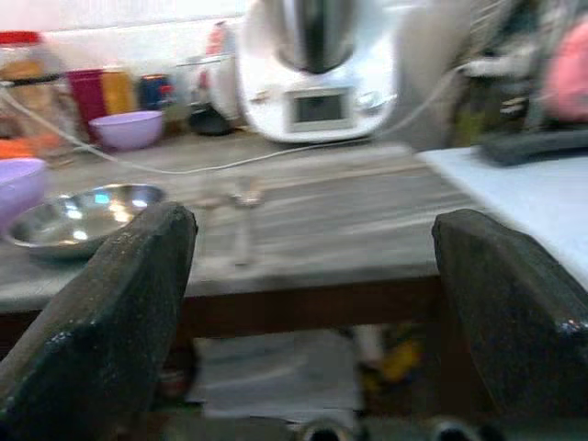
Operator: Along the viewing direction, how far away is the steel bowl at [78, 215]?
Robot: 0.451 m
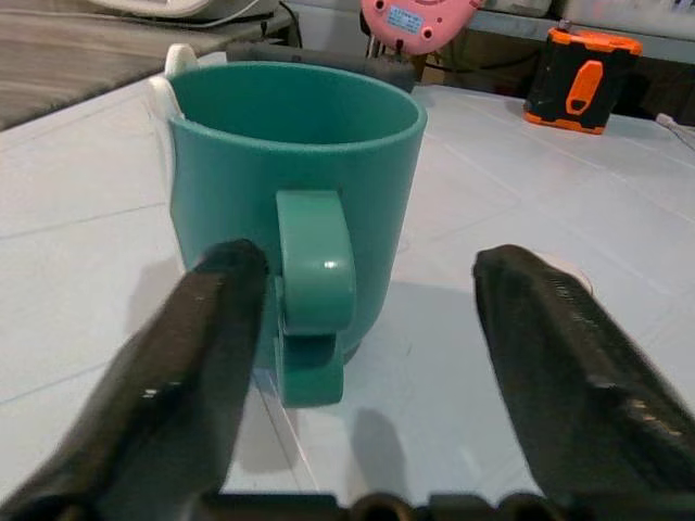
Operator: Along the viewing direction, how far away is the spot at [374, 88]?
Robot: 0.166 m
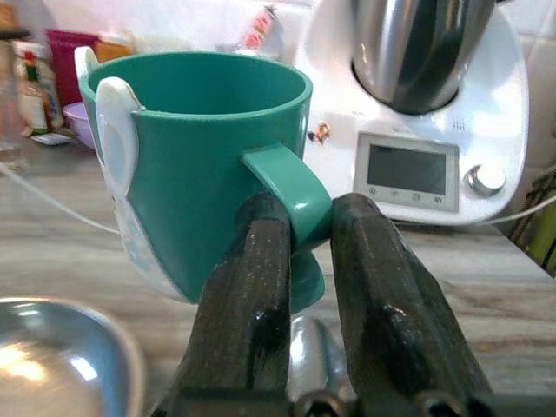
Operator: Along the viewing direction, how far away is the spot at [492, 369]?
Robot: 0.246 m
